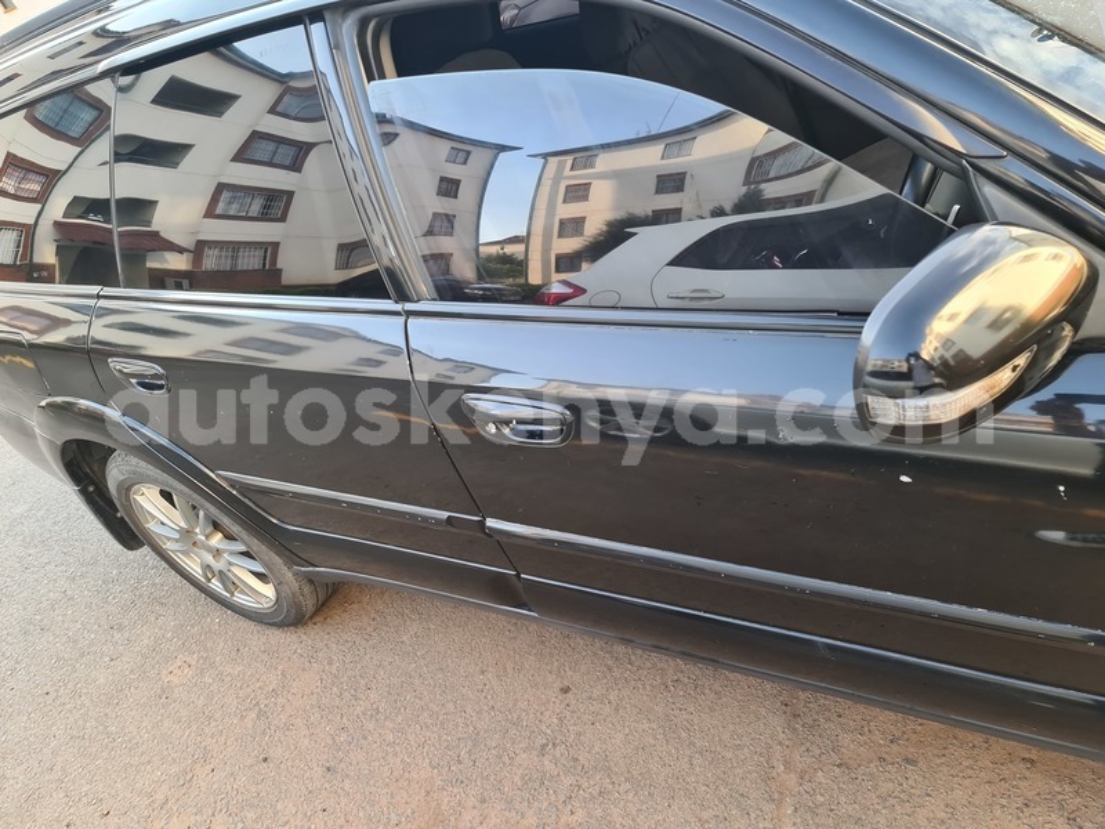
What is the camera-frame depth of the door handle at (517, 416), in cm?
113.6
